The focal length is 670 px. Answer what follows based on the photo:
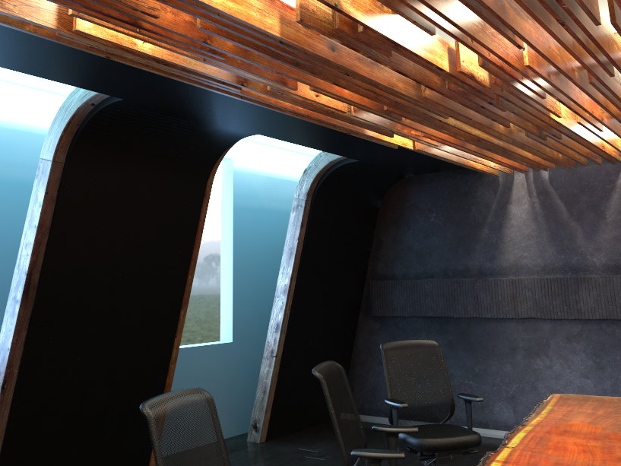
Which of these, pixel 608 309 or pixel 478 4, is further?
pixel 608 309

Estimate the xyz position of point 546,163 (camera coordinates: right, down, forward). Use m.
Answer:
(2.61, -0.77, 7.40)

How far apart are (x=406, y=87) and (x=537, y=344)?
4.48 meters

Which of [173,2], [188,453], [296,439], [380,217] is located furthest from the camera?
[380,217]

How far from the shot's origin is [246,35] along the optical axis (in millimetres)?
3236

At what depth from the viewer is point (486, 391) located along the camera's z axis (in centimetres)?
810

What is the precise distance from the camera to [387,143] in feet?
19.6

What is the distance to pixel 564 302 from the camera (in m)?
7.61

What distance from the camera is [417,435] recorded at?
212 inches

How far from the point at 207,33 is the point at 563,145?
4.10 metres

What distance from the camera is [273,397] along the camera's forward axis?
7.92m

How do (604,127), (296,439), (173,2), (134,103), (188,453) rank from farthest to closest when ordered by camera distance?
(296,439) → (604,127) → (134,103) → (188,453) → (173,2)

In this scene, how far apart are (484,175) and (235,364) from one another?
3774 millimetres

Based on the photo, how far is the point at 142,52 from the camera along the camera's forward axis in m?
3.40

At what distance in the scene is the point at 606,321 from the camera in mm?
7380

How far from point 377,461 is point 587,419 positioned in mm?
1635

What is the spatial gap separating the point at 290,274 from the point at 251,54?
440 centimetres

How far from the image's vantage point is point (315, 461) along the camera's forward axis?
707 centimetres

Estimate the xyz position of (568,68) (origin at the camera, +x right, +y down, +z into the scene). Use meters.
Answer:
(1.57, -0.99, 4.00)

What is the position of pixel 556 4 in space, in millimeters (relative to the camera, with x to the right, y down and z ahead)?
(1170, -1077, 3063)

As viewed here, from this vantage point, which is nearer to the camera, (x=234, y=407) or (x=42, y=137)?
(x=42, y=137)

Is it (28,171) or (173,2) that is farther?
(28,171)

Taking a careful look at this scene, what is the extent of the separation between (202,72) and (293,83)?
2.08ft
